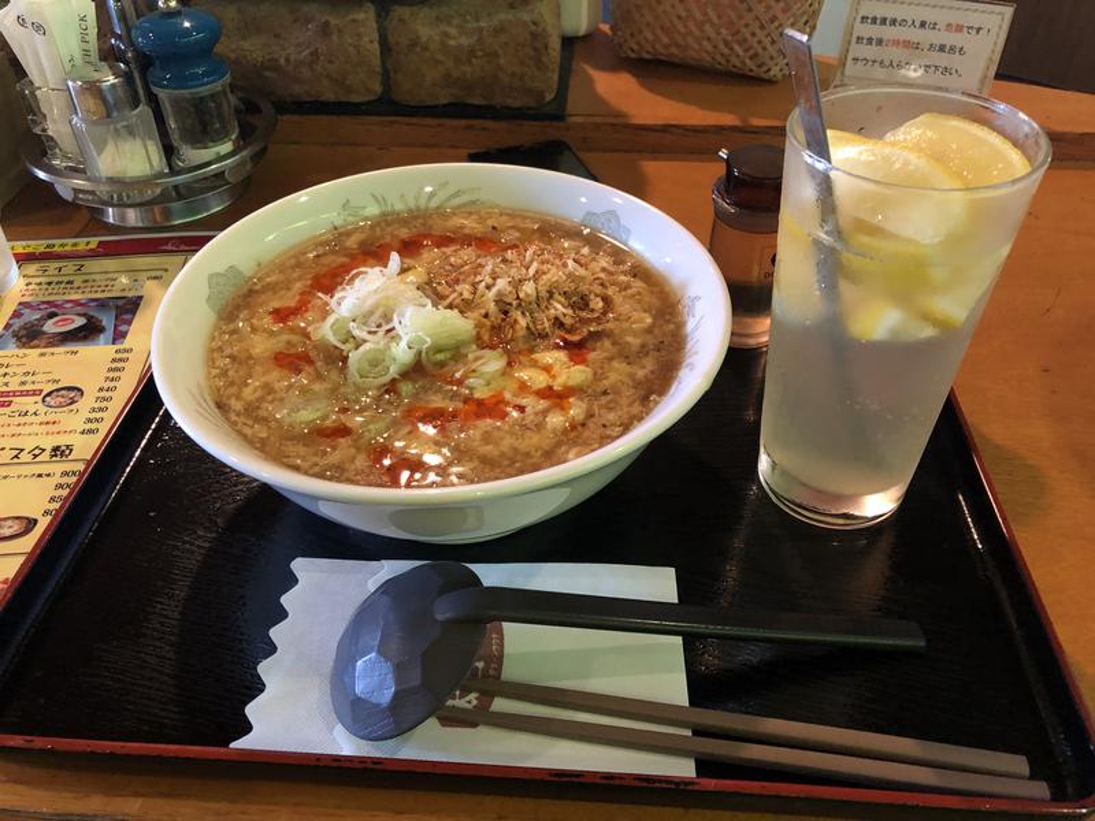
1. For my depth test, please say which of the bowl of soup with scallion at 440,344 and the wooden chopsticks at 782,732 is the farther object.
Looking at the bowl of soup with scallion at 440,344 and the wooden chopsticks at 782,732, the one further back is the bowl of soup with scallion.
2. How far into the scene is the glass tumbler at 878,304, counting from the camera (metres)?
Seen from the camera, the glass tumbler at 878,304 lies at a depth of 0.352 m.
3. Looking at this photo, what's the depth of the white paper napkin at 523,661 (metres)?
The white paper napkin at 523,661 sits 0.355 m from the camera.
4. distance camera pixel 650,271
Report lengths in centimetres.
Seen from the camera, pixel 650,271 lies at a depth of 46.4 cm.
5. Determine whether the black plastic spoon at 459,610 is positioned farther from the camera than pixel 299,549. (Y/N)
N
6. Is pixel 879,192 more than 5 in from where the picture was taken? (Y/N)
Y
